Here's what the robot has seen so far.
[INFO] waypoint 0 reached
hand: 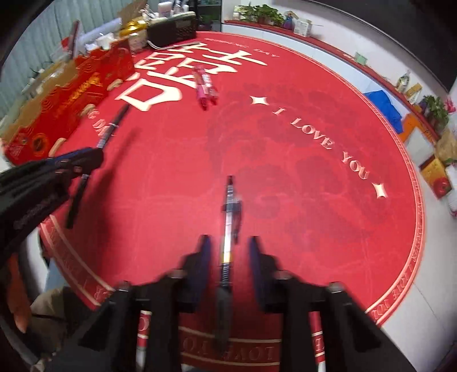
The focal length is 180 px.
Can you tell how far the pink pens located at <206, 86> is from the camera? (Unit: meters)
~0.209 meters.

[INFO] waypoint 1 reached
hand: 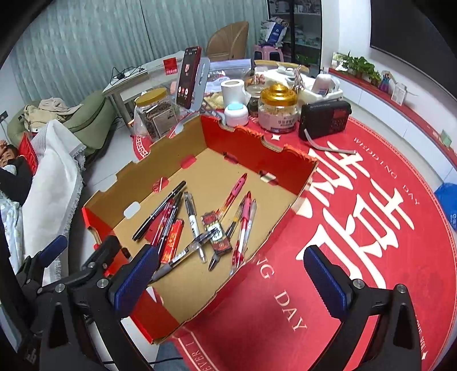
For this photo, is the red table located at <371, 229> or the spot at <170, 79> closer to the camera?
The red table located at <371, 229>.

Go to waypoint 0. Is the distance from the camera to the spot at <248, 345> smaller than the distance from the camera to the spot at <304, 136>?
Yes.

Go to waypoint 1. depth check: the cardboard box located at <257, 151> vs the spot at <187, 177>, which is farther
The spot at <187, 177>.

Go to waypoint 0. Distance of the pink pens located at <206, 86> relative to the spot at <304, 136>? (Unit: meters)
~0.148 meters.

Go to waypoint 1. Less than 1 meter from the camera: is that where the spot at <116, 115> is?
No.

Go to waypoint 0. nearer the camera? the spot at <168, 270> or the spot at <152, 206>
The spot at <168, 270>.

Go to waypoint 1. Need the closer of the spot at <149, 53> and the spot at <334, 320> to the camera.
The spot at <334, 320>.

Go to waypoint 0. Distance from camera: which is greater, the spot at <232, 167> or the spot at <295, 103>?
The spot at <295, 103>.

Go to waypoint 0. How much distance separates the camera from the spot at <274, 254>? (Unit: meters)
~0.127 meters.

